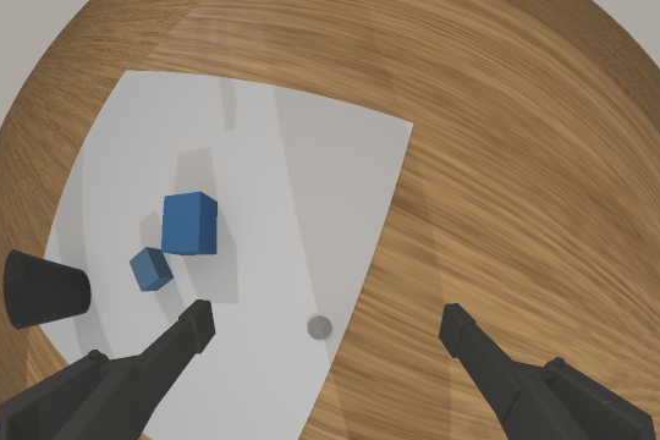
**Question:** Does the block located at [150, 269] lie on the left-hand or right-hand side of the gripper?
**Answer:** Left, judging by the image.

**Question:** Report the block located at [190, 224]'s offset above or below the gripper's aim line in the gripper's own frame.
**Answer:** That's 3.3 cm up, gripper frame.

**Question:** how far to strafe and how far to raise or lower to aim at the coin located at [319, 328]
**Answer:** I'd say 0.7 cm left and 5.0 cm down.

**Question:** In your own frame, how far and which ways do you need to move to touch the cup located at [45, 290]?
**Answer:** 27.0 cm left, 2.4 cm down and 2.7 cm forward.

**Question:** Quick one: lateral offset from the jaws to the block located at [190, 224]?
**Answer:** 10.9 cm left.

**Question:** What's the horizontal offset of pixel [507, 223] from the tool tip in this view?
**Answer:** 16.9 cm right, more or less.

**Question:** Fingertips to pixel [479, 91]: how far?
**Answer:** That's about 28.7 cm.

**Question:** For the fingers to point straight at pixel [111, 154], how much horizontal and vertical travel is needed?
**Answer:** Jog 26.9 cm left and 10.8 cm up.

